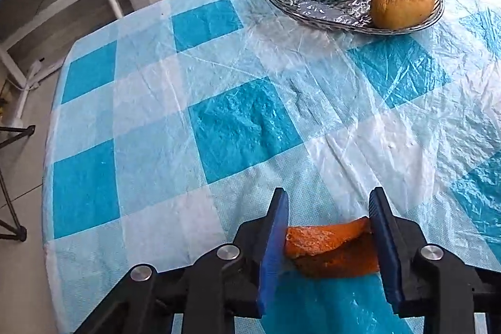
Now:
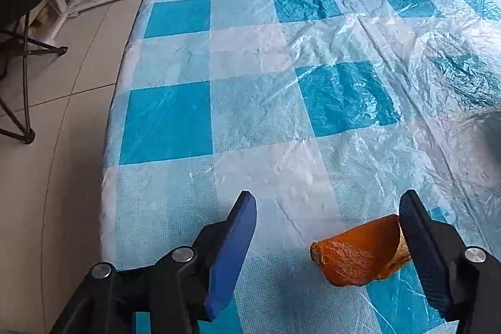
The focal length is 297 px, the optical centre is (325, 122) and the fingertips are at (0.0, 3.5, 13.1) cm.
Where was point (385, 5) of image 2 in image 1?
[363, 87]
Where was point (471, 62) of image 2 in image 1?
out of view
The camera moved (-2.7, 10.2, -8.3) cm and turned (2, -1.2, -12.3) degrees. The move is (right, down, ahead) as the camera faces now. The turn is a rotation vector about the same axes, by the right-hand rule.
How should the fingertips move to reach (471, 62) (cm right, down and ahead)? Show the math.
Same point in image 1: out of view, so can't triangulate
Depth by eye ≈ 22.4 cm
Right of the camera ≈ 12.3 cm
Down from the camera ≈ -5.0 cm
Offset = (right, down, depth) - fingertips = (12.3, -5.0, 22.4) - (0.0, 3.5, 13.1) = (12.3, -8.5, 9.3) cm
If I closed now, would that point be between the fingertips? no
